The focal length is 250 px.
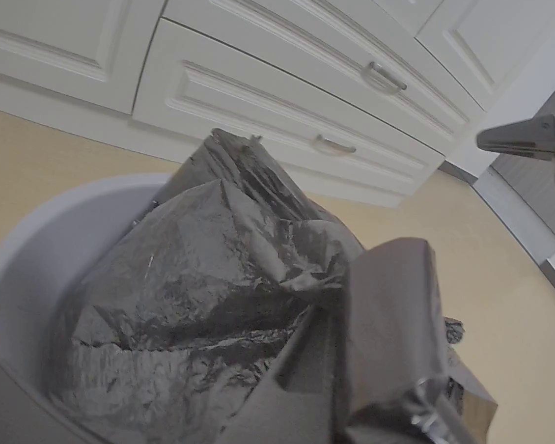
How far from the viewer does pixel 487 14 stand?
0.291m

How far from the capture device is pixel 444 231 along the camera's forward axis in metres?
0.920

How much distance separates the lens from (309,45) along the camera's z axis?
34.8 cm

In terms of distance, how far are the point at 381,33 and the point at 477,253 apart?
1062 mm

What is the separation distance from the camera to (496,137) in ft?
0.498

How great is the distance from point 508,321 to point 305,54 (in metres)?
1.063

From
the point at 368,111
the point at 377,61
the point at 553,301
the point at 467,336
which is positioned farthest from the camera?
the point at 553,301

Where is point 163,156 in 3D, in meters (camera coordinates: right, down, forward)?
(-0.232, -0.120, 0.495)

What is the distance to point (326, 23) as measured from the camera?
31.8 cm

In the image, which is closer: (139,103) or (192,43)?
(192,43)

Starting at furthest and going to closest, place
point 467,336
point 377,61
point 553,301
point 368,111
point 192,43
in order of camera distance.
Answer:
point 553,301, point 467,336, point 368,111, point 377,61, point 192,43

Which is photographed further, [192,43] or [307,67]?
[307,67]

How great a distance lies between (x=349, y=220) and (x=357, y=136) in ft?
0.783

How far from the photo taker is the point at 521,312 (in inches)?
29.42

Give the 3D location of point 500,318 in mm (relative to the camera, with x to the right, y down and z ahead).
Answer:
(740, 393, 668)

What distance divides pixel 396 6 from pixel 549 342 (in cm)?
138.8

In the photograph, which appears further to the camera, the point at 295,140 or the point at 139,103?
the point at 295,140

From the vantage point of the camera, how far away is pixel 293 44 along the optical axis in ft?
1.129

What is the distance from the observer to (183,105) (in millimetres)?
409

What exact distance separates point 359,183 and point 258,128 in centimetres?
34.4

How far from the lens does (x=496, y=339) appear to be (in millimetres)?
581

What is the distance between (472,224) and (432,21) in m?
1.252

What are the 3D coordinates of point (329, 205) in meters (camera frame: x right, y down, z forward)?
(0.138, -0.042, 0.678)
